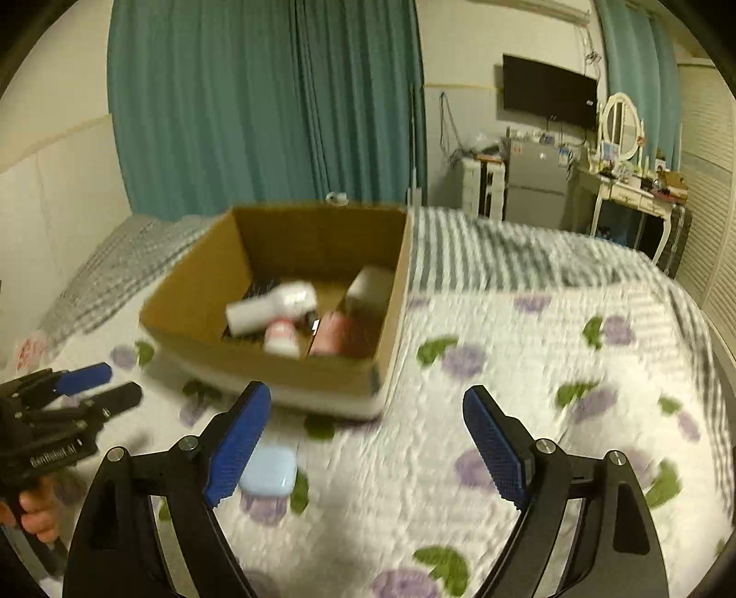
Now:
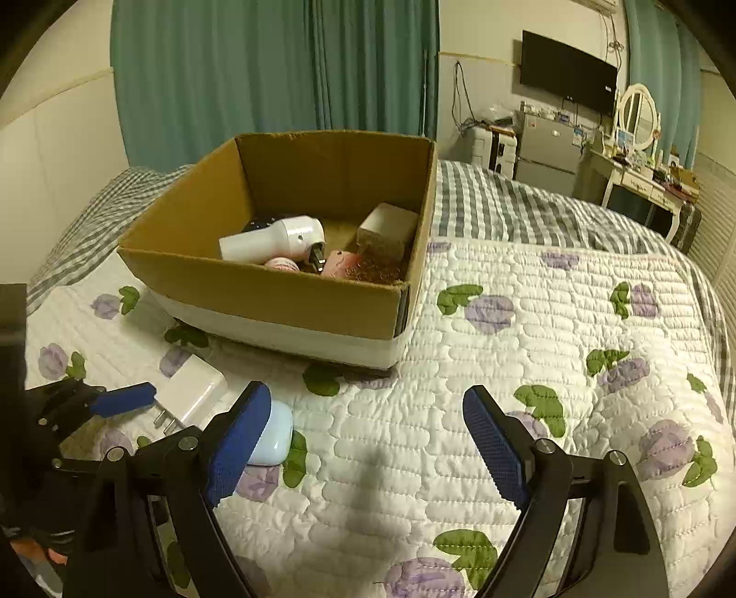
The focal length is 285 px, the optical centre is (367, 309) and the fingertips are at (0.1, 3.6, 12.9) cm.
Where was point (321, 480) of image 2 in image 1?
[320, 508]
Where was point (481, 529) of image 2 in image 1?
[454, 545]
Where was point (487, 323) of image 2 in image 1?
[461, 371]
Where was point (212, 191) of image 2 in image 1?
[215, 261]
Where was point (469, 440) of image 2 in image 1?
[441, 473]
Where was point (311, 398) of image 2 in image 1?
[311, 441]
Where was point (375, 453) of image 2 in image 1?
[363, 486]
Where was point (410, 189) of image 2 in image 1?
[387, 255]
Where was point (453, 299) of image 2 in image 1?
[431, 350]
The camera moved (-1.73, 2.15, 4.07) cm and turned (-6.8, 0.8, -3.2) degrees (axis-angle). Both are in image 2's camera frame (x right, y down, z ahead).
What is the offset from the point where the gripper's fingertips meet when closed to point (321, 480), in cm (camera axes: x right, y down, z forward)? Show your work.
In image 1: (320, 508)
Lens distortion: too large to triangulate
Depth by eye: about 15.3 cm
Right of the camera: about -2.9 cm
Down from the camera: about 10.7 cm
Offset = (right, down, depth) - fingertips = (-2.9, 10.7, 15.3) - (0.1, 3.6, 12.9) = (-3.0, 7.1, 2.4) cm
Between the fingers? no
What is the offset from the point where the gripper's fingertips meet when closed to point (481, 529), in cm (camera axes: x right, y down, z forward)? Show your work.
In image 1: (454, 545)
Lens distortion: too large to triangulate
Depth by eye: about 12.0 cm
Right of the camera: about 6.8 cm
Down from the camera: about 13.0 cm
Offset = (right, down, depth) - fingertips = (6.8, 13.0, 12.0) - (0.1, 3.6, 12.9) = (6.7, 9.4, -0.9) cm
Between the fingers? no
